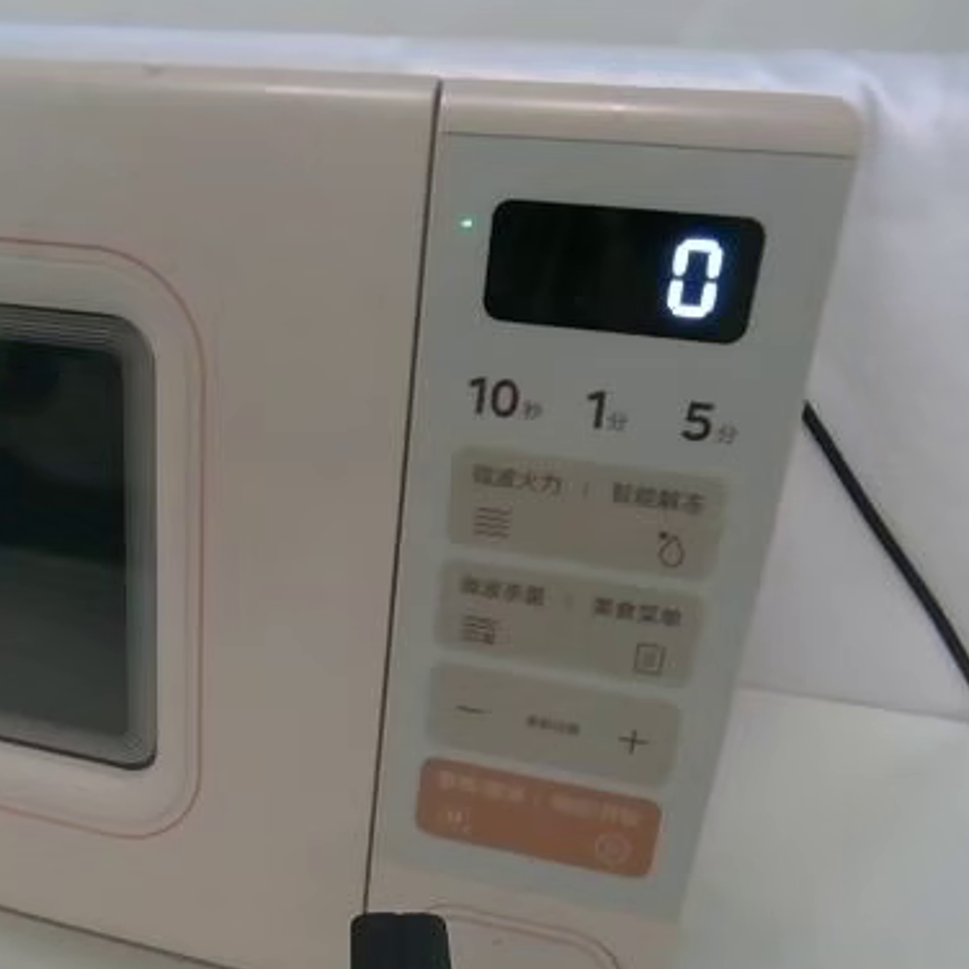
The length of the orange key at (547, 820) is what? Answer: Approx. 5.8cm
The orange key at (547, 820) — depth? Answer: Approx. 24.9cm
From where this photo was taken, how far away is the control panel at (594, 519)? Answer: Approx. 22.0cm
